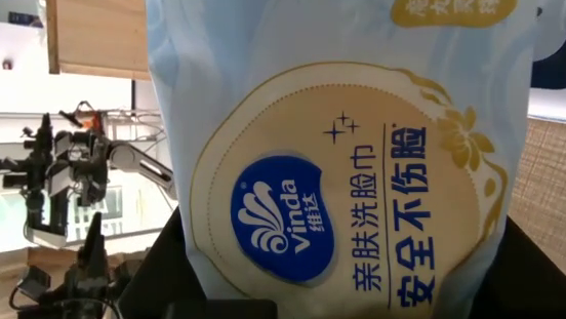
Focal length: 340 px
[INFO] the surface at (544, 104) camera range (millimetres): 155
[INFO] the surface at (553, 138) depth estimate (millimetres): 194
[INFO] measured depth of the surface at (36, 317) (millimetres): 545
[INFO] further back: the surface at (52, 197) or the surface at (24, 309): surface at (52, 197)
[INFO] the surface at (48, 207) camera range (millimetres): 1330
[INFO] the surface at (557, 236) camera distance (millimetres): 195
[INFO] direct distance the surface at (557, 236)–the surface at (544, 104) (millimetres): 93
